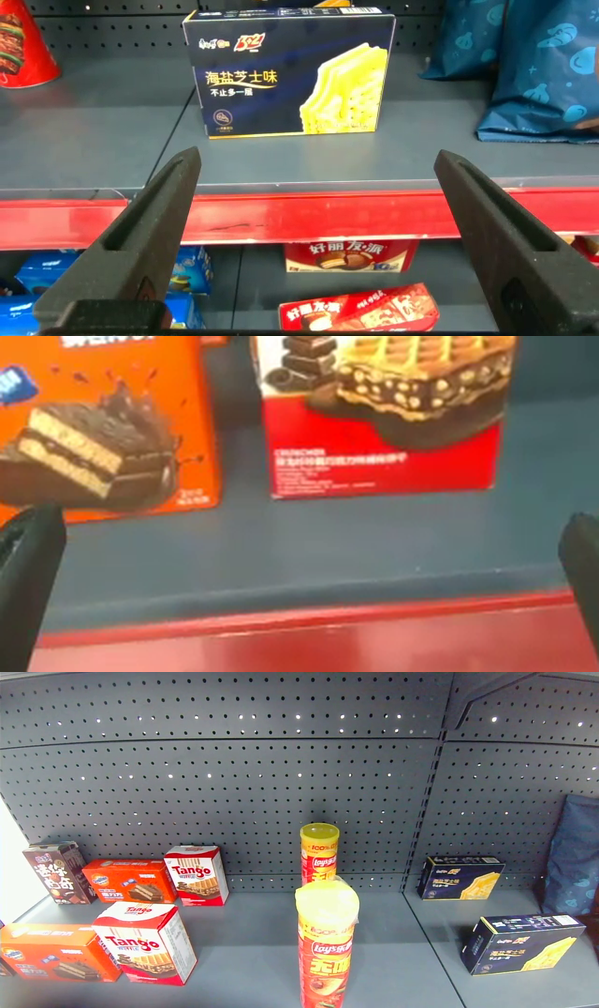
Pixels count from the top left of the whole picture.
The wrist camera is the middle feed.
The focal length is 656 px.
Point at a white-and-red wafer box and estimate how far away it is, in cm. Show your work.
Pixel: (389, 342)
Edge pixels: (252, 352), (516, 352)
Size in the image = 516 − 252 = 264 px
Real size ≈ 10.0 cm
Distance = focal length × real size / size in the image = 656 × 10.0 / 264 = 24.8 cm
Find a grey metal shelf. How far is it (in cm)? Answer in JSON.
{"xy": [457, 528], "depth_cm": 26.8}
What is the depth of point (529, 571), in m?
0.24
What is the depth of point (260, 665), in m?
0.24
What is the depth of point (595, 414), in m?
0.33
